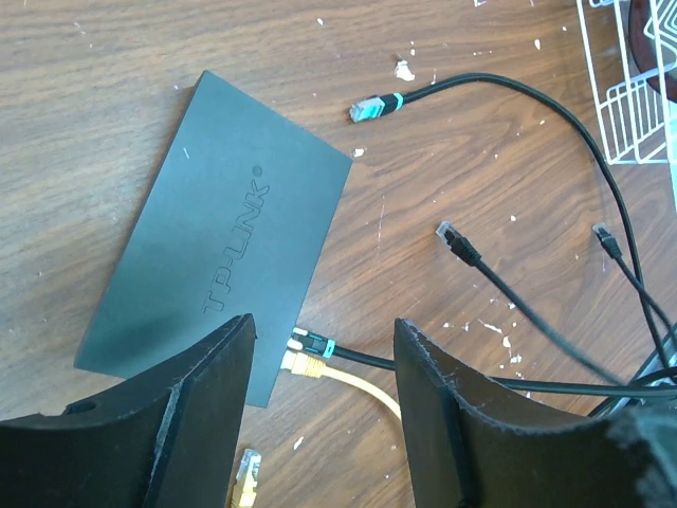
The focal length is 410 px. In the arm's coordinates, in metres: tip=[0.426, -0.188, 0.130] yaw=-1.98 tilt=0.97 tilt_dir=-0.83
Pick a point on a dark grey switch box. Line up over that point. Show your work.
Dark grey switch box: at (226, 240)
Going straight down, the gripper lands at: (244, 302)
Error right in the image ≈ -0.010 m
Error up in the image ≈ 0.034 m
Image right, in the arm's axes = (cos(yaw), sin(yaw)) = (cos(-1.98), sin(-1.98)) = (-0.398, -0.917)
Image up, in the arm's axes = (-sin(yaw), cos(yaw)) = (0.917, -0.398)
Move = error right × image right + error up × image up = -0.010 × (-0.398, -0.917) + 0.034 × (0.917, -0.398) = (0.035, -0.004) m
New position = tip + move = (0.426, -0.188) + (0.035, -0.004) = (0.461, -0.192) m
Distance to move = √(0.035² + (-0.004)²) = 0.035 m
Lined up before moving (within 0.02 m)? 0.035 ≥ 0.02, so no
